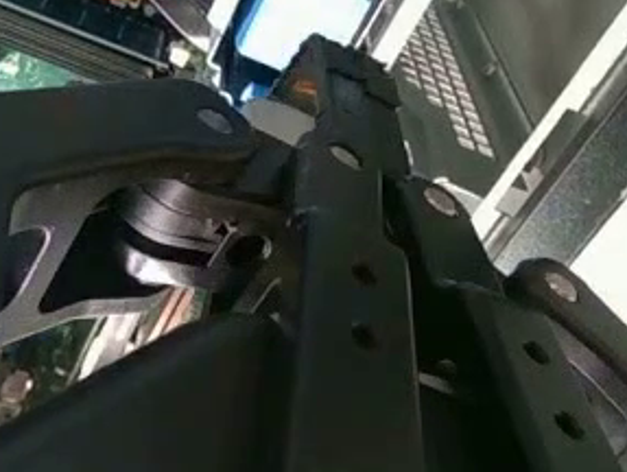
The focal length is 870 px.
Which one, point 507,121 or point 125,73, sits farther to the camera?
point 125,73

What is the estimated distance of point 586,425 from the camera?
0.293ft

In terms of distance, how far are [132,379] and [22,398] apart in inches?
15.20

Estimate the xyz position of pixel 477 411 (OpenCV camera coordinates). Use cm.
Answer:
(1.7, 1.8, 9.3)

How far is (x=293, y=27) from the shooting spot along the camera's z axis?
196mm

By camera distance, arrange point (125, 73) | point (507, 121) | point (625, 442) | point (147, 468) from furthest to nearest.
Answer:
point (125, 73) → point (507, 121) → point (625, 442) → point (147, 468)

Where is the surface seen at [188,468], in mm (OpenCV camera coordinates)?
(-10, 18, 71)

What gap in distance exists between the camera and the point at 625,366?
0.362ft

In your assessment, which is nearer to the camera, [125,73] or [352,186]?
[352,186]

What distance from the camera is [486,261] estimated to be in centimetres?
12.0

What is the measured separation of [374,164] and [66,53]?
25.3 cm

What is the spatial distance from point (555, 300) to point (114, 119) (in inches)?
2.42

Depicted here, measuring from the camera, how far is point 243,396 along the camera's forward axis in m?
0.08

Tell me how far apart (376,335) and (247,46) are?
12.8 cm

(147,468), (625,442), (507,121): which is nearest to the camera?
(147,468)

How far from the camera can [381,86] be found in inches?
5.87

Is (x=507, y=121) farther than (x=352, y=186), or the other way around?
(x=507, y=121)

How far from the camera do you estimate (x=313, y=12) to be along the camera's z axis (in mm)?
194

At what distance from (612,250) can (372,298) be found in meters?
0.39

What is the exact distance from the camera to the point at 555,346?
0.328 feet

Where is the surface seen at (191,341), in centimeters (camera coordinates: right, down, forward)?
(-1.2, 1.0, 8.4)

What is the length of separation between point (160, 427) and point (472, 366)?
0.04m

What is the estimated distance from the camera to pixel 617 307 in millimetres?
480
